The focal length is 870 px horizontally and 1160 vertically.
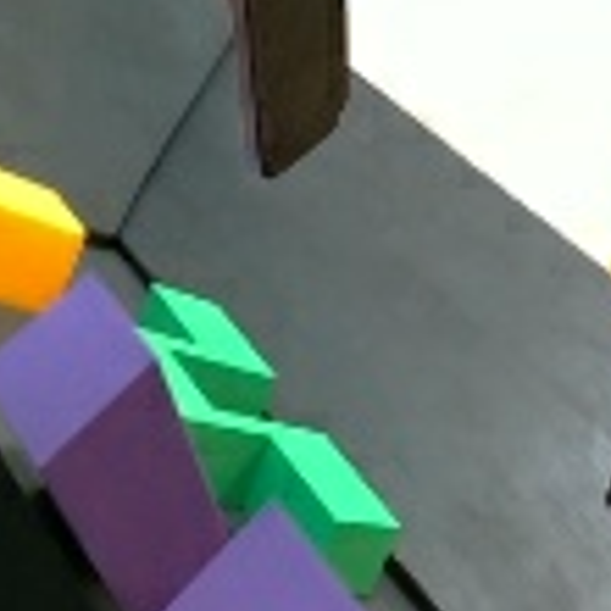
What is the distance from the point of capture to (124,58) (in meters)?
0.61

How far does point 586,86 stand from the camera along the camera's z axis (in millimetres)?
629

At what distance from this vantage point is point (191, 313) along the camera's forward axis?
462 millimetres

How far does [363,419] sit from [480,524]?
0.08 meters

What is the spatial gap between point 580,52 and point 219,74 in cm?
26.3

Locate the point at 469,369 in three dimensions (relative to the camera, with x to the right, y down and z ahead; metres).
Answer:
(0.092, 0.027, 0.480)

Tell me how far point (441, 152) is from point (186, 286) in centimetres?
17.9

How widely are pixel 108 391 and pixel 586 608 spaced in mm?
279

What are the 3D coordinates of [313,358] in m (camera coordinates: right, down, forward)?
(0.006, 0.023, 0.503)

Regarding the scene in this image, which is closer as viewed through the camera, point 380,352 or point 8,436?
point 8,436

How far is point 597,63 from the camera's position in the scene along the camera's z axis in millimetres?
627

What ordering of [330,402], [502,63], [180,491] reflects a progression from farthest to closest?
1. [502,63]
2. [330,402]
3. [180,491]

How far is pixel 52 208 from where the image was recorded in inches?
17.53

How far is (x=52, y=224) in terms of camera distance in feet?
1.42

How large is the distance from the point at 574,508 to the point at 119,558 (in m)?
0.28

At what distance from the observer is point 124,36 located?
0.61m

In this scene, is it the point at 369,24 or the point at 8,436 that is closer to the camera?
the point at 8,436

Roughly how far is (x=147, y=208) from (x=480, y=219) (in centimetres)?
21.8

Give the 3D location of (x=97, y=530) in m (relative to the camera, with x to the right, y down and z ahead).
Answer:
(-0.046, 0.038, 0.197)

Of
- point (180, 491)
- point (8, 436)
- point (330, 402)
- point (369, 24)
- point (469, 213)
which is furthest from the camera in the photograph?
point (369, 24)

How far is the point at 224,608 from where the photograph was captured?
0.503 ft

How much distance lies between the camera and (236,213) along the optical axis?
1.902 feet
